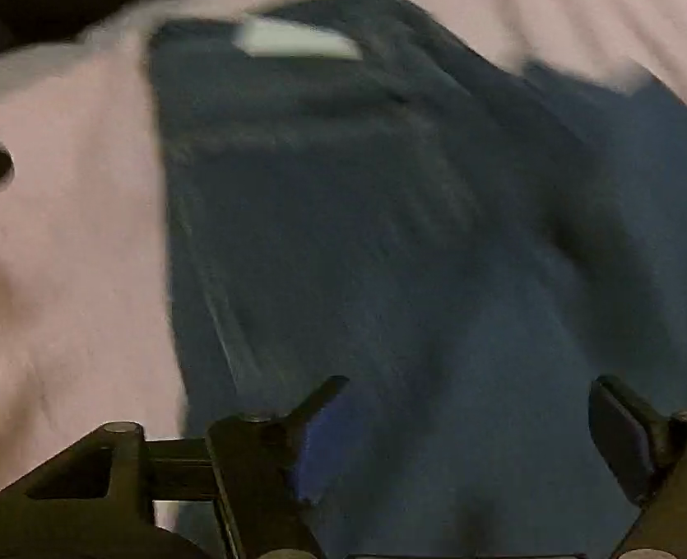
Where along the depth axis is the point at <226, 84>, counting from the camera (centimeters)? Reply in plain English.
The depth at the point at <226, 84> is 43 centimeters.
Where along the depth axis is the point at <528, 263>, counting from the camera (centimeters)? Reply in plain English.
The depth at the point at <528, 263> is 34 centimeters.
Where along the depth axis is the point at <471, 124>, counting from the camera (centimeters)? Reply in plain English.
The depth at the point at <471, 124> is 39 centimeters.
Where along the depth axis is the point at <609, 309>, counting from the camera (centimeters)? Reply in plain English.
The depth at the point at <609, 309> is 32 centimeters.
